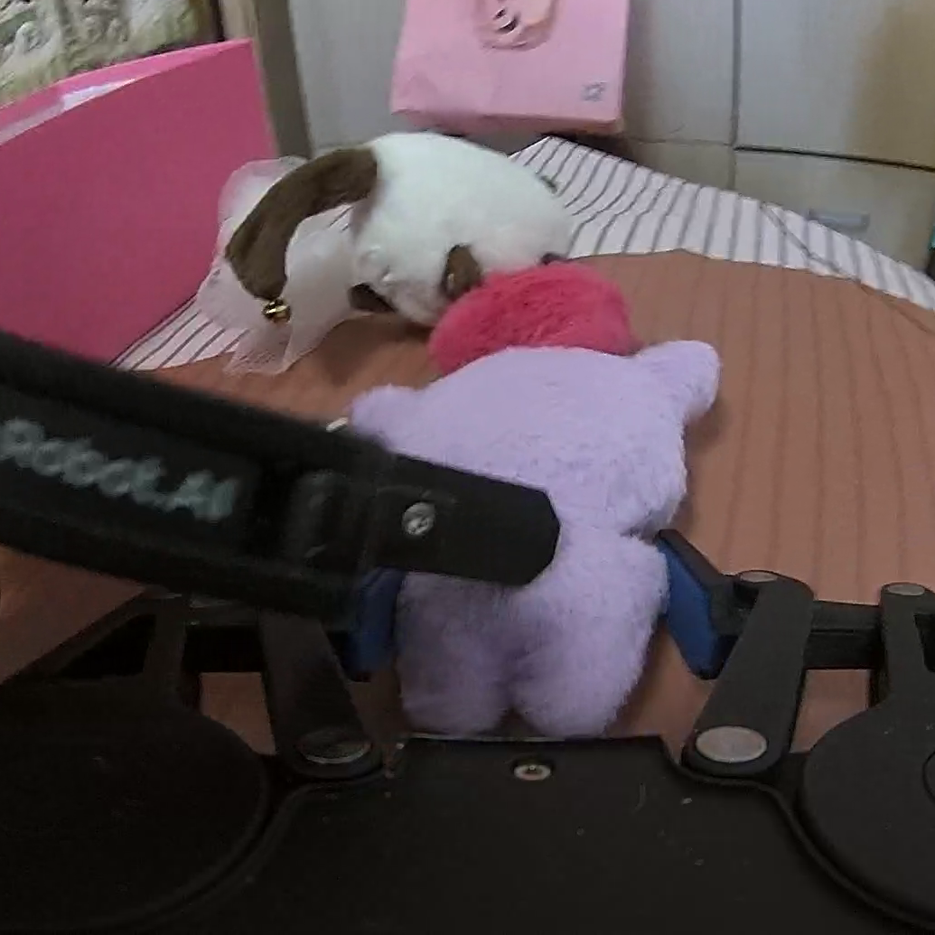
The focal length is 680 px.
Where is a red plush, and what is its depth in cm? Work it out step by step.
Pixel: (558, 304)
Opposite edges: (437, 325), (626, 304)
Size in the image = sqrt((626 - 437)**2 + (325 - 304)**2) = 190 px
True size ~ 5.7 cm
Depth = focal length * true size / size in the image = 680 * 5.7 / 190 = 20.4 cm
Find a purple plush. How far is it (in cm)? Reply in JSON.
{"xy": [574, 423], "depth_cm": 13.7}
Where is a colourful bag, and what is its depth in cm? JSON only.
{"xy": [513, 40], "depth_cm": 78.4}
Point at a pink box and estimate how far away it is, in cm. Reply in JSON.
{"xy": [61, 219], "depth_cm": 21.1}
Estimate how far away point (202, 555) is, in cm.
6.3
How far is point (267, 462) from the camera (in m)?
0.067
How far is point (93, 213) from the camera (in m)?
0.226
